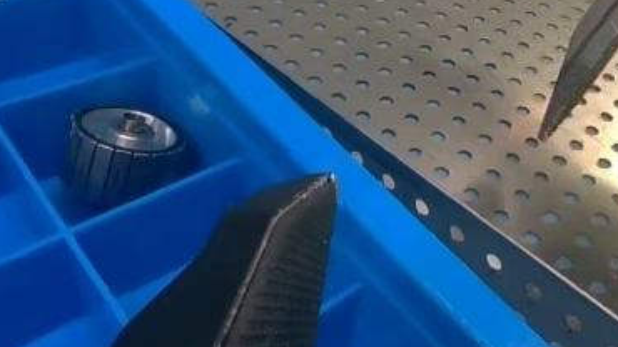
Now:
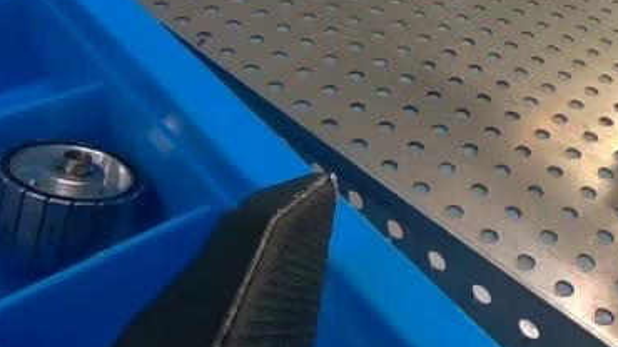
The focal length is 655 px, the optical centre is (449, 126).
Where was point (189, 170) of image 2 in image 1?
[224, 129]
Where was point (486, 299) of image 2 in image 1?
[460, 238]
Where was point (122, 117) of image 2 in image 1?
[168, 86]
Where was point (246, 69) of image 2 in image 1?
[266, 48]
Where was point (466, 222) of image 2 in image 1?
[452, 181]
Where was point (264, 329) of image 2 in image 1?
on the gripper
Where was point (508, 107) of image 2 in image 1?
[494, 86]
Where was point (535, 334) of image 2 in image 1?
[499, 266]
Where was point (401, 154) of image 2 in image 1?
[399, 124]
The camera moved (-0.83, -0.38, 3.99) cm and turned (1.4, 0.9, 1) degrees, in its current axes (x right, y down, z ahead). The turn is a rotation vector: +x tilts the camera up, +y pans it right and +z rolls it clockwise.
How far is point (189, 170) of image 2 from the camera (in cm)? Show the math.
In image 1: (224, 129)
Lens distortion: small
With the camera's turn undone = (224, 129) rotated by (-1.4, -0.9, -1) degrees = (213, 149)
Parallax in x = 213 - 189 = 24 px
Pixels from centre = 213 - 449 = -236 px
Depth = (focal length · move right - pixels from centre · move ahead) / parallax = (655 · (-0.83) - (-236) · 3.99) / 24 = (-543.65 - (-941.64)) / 24 = 397.99 / 24 = 16.6 cm
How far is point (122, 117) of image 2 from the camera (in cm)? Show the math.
In image 1: (168, 86)
Lens distortion: small
With the camera's turn undone = (168, 86) rotated by (-1.4, -0.9, -1) degrees = (156, 107)
Parallax in x = 156 - 122 = 34 px
Pixels from centre = 156 - 449 = -293 px
Depth = (focal length · move right - pixels from centre · move ahead) / parallax = (655 · (-0.83) - (-293) · 3.99) / 34 = (-543.65 - (-1169.07)) / 34 = 625.42 / 34 = 18.4 cm
